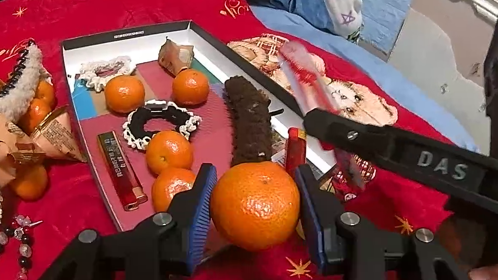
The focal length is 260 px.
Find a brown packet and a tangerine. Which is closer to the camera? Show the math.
Brown packet: at (175, 58), depth ~ 30.0 cm
Tangerine: at (254, 206), depth ~ 9.0 cm
Comparison: 9.0 < 30.0
Closer: tangerine
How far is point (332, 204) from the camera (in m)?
0.087
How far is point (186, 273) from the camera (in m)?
0.064
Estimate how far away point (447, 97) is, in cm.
64.2
